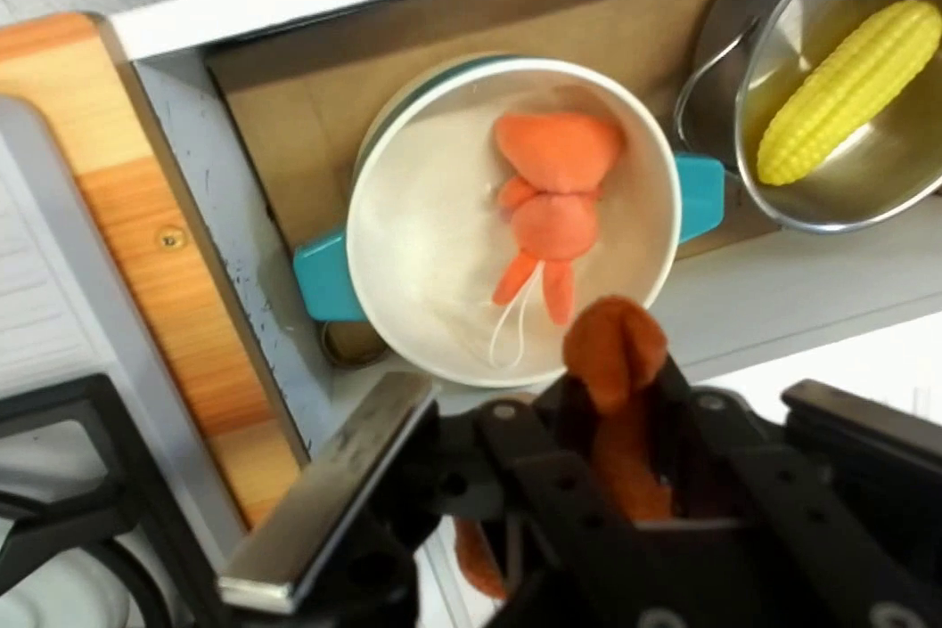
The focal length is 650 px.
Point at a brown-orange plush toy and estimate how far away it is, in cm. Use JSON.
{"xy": [559, 148], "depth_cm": 24.9}
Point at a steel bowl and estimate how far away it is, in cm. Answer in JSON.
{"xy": [899, 157], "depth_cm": 28.9}
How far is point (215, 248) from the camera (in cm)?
20.4
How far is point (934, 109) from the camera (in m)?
0.28
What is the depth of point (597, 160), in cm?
25.2
